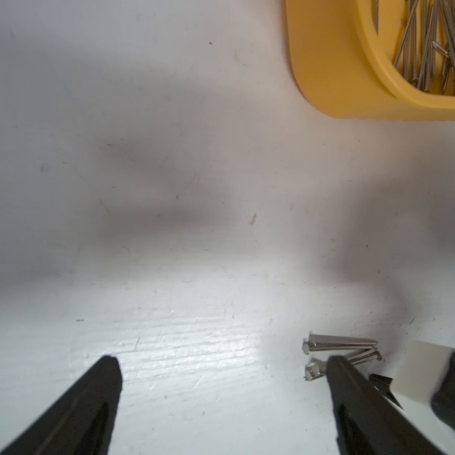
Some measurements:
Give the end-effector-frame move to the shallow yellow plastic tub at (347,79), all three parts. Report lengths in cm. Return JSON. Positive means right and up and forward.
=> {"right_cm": 6.3, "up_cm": 9.0, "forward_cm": 8.8}
